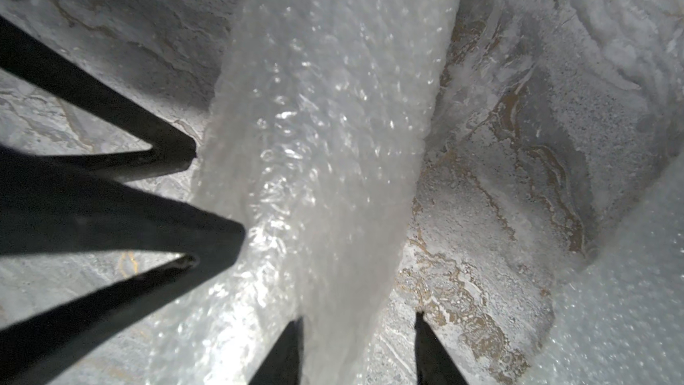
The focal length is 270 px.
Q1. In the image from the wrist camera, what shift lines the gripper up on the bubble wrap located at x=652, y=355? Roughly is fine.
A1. right: 9 inches, down: 4 inches

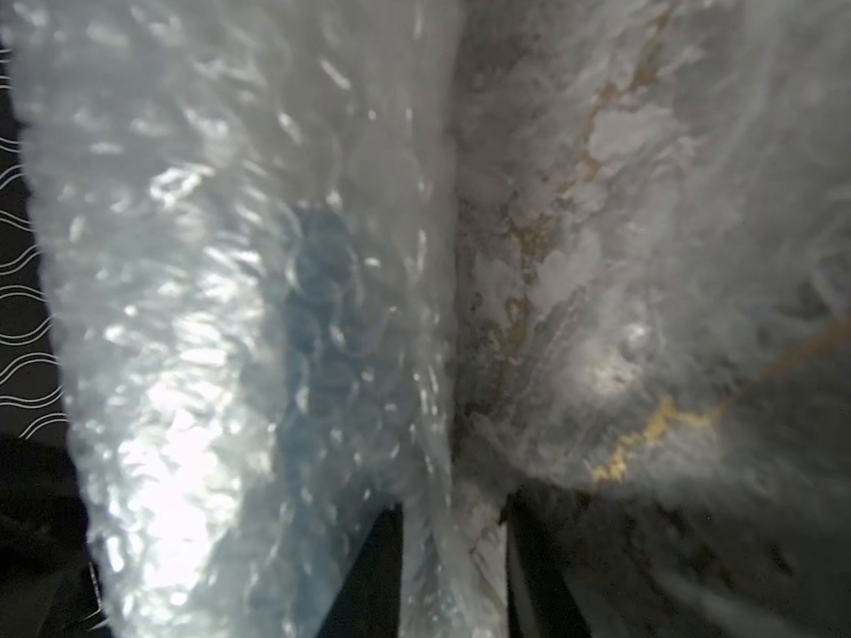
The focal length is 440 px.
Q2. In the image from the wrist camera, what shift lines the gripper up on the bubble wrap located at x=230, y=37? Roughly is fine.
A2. left: 1 inch, up: 4 inches

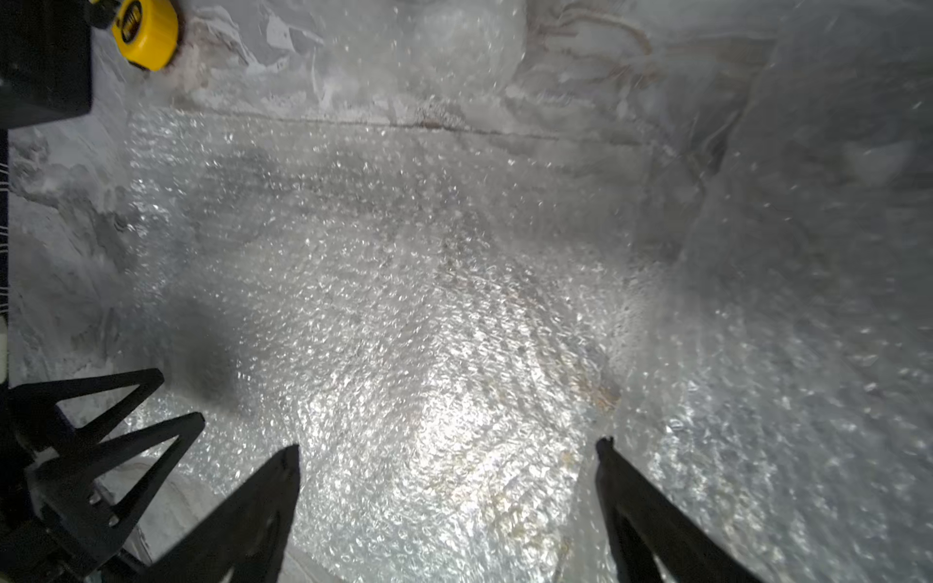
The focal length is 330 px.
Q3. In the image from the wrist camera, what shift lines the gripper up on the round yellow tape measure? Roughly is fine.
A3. left: 10 inches, up: 6 inches

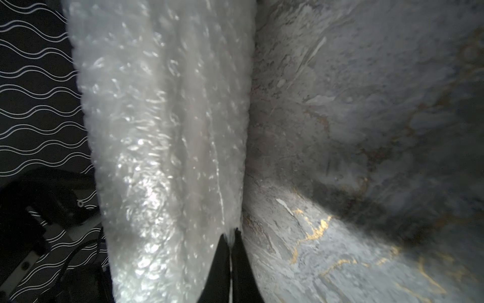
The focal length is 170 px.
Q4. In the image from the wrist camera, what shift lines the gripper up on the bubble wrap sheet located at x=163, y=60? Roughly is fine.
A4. left: 1 inch, up: 3 inches

